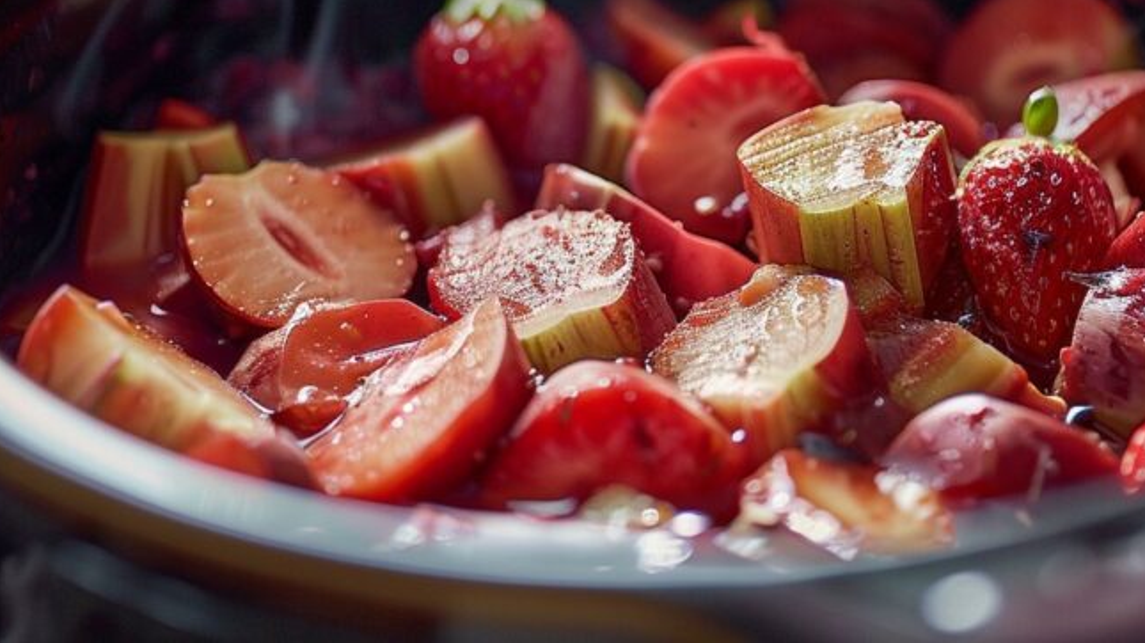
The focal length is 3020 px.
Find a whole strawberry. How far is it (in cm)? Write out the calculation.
Position in the image: (1032, 231)
Edges: (1032, 357), (1035, 93)
Apparent size = sqrt((1035 - 1032)**2 + (357 - 93)**2) = 264 px
Real size ~ 3.8 cm
Distance from the camera = focal length * real size / apparent size = 3020 * 3.8 / 264 = 43.5 cm
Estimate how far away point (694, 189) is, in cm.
47.6
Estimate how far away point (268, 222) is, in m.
0.464
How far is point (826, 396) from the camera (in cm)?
40.3
